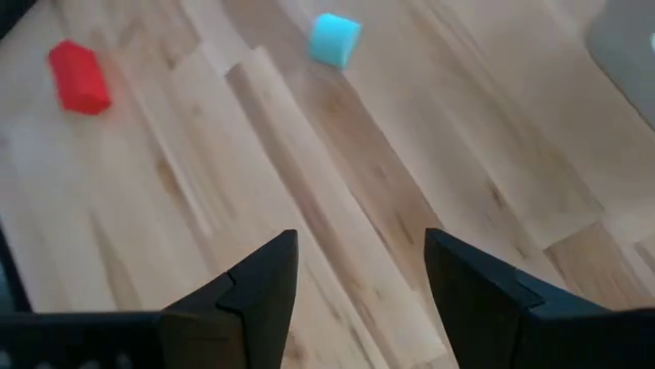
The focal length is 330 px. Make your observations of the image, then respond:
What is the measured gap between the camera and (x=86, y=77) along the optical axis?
312 mm

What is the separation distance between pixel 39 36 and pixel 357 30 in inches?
14.40

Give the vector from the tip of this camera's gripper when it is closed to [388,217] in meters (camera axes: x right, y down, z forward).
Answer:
(0.030, 0.005, 0.137)

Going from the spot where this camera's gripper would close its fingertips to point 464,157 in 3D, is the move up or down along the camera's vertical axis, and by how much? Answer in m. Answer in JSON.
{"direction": "up", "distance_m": 0.038}

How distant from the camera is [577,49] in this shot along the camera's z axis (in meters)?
0.214

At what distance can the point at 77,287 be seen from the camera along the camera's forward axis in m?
0.335

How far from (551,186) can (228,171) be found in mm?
245

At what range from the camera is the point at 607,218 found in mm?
207

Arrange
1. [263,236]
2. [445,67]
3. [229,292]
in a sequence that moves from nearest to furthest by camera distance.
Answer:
[229,292]
[445,67]
[263,236]

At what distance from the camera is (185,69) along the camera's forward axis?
305mm

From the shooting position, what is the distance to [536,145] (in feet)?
0.720

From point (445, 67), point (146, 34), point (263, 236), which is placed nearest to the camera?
point (445, 67)

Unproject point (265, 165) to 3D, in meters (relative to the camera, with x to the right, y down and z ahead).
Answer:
(-0.057, -0.017, 0.278)

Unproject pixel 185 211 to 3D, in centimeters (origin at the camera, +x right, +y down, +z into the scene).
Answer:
(-13.4, 2.4, 30.0)

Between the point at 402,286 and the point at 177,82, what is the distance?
10.51 inches

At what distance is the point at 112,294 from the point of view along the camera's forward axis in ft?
1.055

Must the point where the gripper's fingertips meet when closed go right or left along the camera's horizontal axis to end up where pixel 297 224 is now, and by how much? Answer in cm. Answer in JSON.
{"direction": "left", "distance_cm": 4.0}

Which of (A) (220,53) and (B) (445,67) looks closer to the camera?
(B) (445,67)

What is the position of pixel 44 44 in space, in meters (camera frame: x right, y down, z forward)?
(-0.319, -0.155, 0.362)

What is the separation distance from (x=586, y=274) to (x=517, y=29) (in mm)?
168

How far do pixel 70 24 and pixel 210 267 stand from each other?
30.6 centimetres

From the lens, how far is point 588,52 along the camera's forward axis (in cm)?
21.2

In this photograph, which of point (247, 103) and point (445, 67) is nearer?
point (445, 67)

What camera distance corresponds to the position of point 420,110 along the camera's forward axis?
0.796 ft

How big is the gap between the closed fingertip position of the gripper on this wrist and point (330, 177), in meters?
0.154

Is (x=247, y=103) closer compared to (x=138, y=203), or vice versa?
(x=247, y=103)

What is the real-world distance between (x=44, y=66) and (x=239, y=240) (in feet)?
1.009
